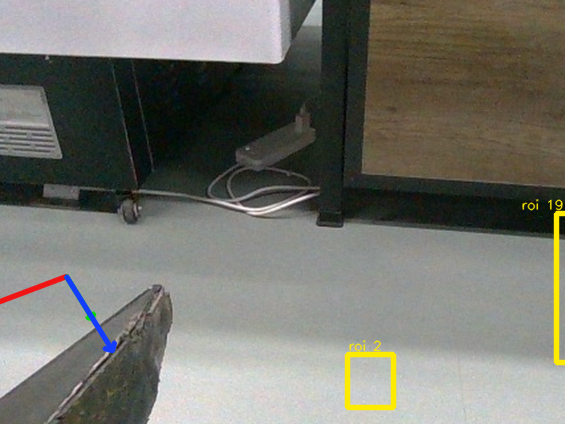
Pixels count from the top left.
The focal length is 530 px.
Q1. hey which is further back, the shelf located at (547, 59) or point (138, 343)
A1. the shelf located at (547, 59)

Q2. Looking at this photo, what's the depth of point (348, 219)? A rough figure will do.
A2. about 104 centimetres

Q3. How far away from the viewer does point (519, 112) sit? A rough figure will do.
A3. about 80 centimetres

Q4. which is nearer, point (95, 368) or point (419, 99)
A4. point (95, 368)

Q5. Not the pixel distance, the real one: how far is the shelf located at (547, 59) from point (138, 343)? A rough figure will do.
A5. about 82 centimetres

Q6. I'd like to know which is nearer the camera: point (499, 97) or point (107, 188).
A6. point (499, 97)

